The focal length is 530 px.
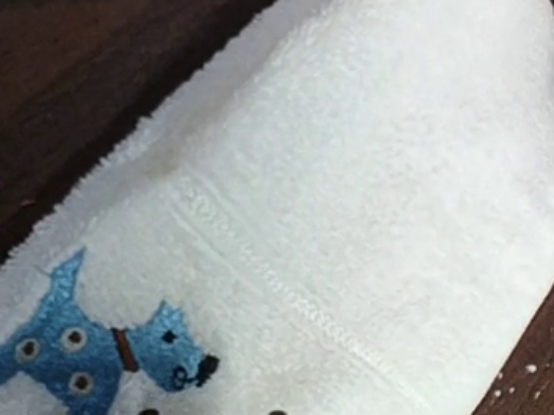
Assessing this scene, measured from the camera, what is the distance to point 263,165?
97 millimetres

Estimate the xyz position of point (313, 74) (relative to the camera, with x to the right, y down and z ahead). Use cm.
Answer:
(0.8, -2.6, 10.2)

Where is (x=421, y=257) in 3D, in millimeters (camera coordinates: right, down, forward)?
(35, 12, 125)

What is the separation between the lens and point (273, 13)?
11.5cm

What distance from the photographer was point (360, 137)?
0.357 ft

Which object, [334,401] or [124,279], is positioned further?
[334,401]

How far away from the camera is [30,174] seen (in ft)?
0.321

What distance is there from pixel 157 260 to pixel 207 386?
2.7cm

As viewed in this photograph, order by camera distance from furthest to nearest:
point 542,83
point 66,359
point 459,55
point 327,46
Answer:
point 542,83, point 459,55, point 327,46, point 66,359

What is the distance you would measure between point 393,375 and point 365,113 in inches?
2.49

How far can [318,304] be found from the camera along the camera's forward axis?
109 millimetres

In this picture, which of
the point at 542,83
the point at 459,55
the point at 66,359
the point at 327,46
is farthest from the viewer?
the point at 542,83

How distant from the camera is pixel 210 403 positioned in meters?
0.098

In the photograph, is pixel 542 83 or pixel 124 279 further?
pixel 542 83

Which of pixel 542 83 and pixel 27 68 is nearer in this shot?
pixel 27 68

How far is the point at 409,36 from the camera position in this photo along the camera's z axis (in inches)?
4.51

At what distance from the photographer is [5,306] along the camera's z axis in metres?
0.079

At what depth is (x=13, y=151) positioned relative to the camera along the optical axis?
0.096 m

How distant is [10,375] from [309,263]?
0.198 feet

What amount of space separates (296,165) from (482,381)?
9.5 centimetres

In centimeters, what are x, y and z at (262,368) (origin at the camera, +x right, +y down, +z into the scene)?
(-0.2, 3.3, 10.3)

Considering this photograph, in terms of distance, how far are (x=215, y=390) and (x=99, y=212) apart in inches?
1.62

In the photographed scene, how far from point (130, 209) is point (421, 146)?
0.226 ft
